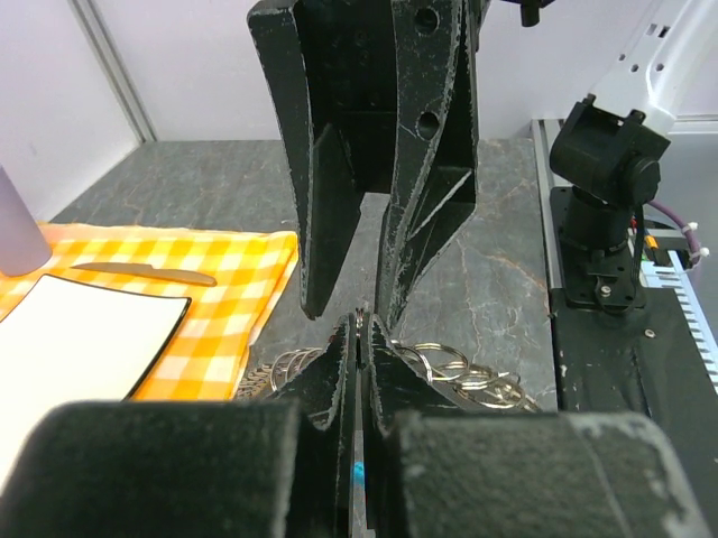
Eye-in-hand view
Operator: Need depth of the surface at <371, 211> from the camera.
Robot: 57.3 cm
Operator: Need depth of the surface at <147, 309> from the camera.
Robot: 46.0 cm
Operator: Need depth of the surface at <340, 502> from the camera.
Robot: 6.2 cm
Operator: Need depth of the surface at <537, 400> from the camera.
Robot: 35.5 cm
